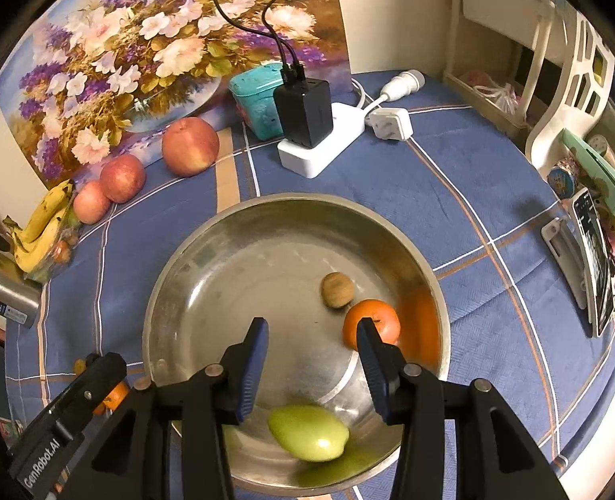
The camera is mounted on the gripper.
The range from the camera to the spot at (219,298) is 7.9 inches.
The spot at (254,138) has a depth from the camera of 11.9 inches.
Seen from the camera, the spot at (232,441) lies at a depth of 5.4 inches.
